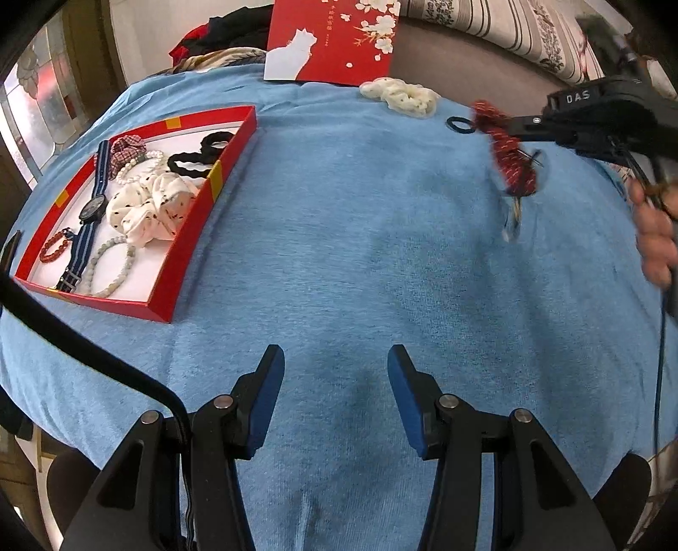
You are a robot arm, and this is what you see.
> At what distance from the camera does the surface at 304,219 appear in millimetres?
Looks like 198 millimetres.
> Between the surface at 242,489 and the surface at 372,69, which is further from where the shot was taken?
The surface at 372,69.
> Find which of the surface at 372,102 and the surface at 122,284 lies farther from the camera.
The surface at 372,102, I'd say.
